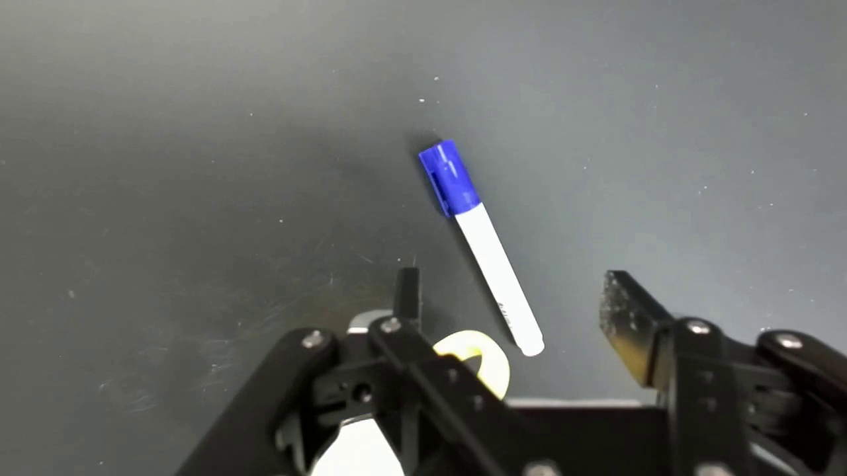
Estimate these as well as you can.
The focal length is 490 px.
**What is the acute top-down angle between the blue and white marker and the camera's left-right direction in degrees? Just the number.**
62

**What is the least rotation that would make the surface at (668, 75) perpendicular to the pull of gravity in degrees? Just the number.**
0

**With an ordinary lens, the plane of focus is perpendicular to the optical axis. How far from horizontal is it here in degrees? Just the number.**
16

